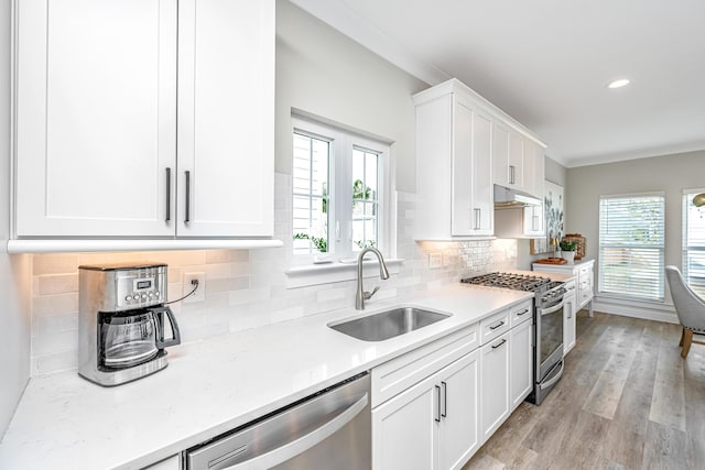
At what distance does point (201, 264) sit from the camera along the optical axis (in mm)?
1428

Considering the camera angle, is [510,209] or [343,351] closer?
[343,351]

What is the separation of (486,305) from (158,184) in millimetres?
1928

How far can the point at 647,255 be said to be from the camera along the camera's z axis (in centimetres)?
509

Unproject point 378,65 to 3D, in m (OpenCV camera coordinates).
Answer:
(0.18, -1.16, 2.23)

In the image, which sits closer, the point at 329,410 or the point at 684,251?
the point at 329,410

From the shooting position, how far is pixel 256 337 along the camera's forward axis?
1474mm

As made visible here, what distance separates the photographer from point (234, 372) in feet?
3.62

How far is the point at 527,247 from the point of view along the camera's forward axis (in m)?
4.48

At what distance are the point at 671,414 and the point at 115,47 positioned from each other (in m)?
3.90

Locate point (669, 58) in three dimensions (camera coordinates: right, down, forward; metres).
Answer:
(2.37, -1.32, 2.44)

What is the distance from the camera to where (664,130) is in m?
4.10

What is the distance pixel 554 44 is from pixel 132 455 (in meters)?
3.02

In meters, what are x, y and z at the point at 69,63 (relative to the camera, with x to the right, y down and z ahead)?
(-0.75, -0.46, 0.87)

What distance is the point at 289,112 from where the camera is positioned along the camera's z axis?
173 cm

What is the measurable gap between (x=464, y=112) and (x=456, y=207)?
0.71 m

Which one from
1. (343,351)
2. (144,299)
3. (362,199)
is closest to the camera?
(144,299)

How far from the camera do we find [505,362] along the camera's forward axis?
7.04ft

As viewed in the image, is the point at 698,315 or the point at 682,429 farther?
the point at 698,315

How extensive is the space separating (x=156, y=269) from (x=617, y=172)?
671cm

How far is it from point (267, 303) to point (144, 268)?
688mm

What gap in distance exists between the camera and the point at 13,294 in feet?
2.78

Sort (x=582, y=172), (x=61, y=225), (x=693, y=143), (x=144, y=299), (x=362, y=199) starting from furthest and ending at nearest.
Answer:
1. (x=582, y=172)
2. (x=693, y=143)
3. (x=362, y=199)
4. (x=144, y=299)
5. (x=61, y=225)
